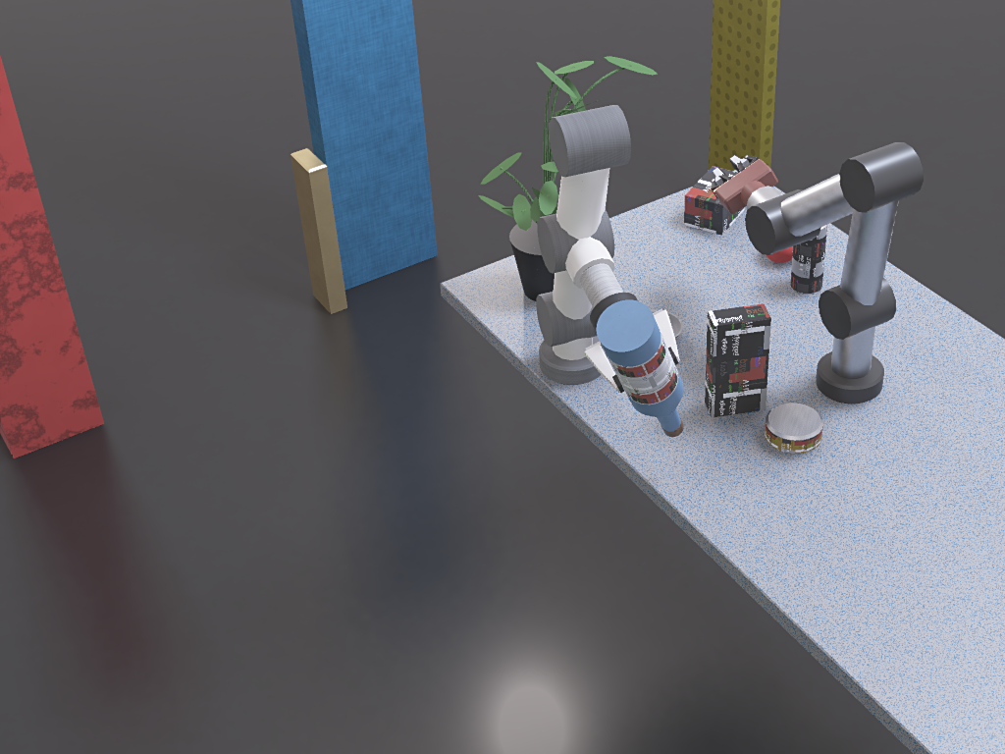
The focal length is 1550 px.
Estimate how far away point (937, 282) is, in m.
3.882
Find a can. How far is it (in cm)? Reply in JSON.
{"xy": [809, 264], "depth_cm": 256.1}
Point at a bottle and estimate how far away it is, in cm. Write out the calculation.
Pixel: (642, 362)
Endpoints: (620, 382), (670, 357)
Size in pixels = √((670 − 620)² + (382 − 357)²) = 56 px
Actual size ≈ 7.3 cm
Depth = focal length × actual size ÷ size in pixels = 1550 × 7.3 ÷ 56 = 202.1 cm
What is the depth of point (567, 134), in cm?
206.9
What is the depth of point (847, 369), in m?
2.355
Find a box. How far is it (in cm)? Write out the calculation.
Pixel: (737, 360)
Endpoints: (706, 359), (767, 361)
Size in pixels = √((767 − 706)² + (361 − 359)²) = 61 px
Actual size ≈ 9.4 cm
Depth = focal length × actual size ÷ size in pixels = 1550 × 9.4 ÷ 61 = 238.9 cm
